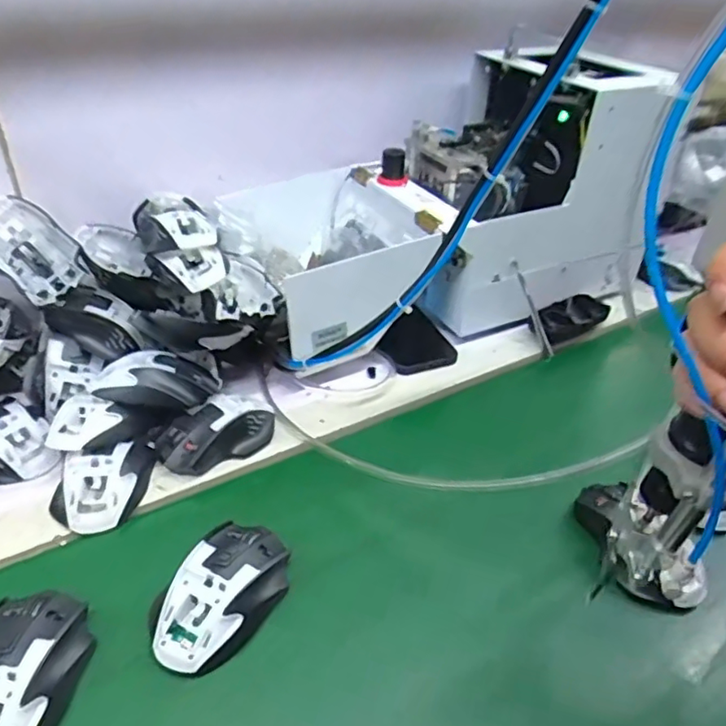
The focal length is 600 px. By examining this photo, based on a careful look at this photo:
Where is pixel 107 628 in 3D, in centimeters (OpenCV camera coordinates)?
(-18.5, 19.2, 43.5)

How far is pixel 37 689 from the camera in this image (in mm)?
373

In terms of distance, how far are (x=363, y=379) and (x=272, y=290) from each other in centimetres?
15.4

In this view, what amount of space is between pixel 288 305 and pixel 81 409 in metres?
0.208

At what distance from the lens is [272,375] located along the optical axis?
2.156 ft

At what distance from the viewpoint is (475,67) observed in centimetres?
76.1

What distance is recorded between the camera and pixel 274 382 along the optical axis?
653 millimetres

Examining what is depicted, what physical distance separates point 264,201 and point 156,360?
279 mm

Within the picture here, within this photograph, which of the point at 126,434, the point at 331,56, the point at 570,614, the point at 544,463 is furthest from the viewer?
the point at 331,56

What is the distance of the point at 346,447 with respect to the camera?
59.8 centimetres

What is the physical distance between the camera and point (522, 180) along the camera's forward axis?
29.02 inches

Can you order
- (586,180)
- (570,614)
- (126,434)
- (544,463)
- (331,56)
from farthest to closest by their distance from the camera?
(331,56)
(586,180)
(544,463)
(126,434)
(570,614)

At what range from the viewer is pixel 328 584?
19.00 inches

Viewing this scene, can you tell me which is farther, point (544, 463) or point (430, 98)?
point (430, 98)

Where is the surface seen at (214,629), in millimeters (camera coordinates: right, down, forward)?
(-102, 183, 412)

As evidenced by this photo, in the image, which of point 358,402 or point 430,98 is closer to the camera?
point 358,402

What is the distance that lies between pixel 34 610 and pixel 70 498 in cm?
10.3

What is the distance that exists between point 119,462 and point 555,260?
547 millimetres

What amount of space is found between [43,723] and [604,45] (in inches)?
37.87

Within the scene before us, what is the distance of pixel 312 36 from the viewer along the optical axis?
731 millimetres

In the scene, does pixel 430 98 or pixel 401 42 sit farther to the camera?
pixel 430 98

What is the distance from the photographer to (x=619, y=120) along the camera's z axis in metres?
0.666

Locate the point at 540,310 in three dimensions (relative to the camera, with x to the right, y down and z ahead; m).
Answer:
(0.228, -0.067, 0.769)
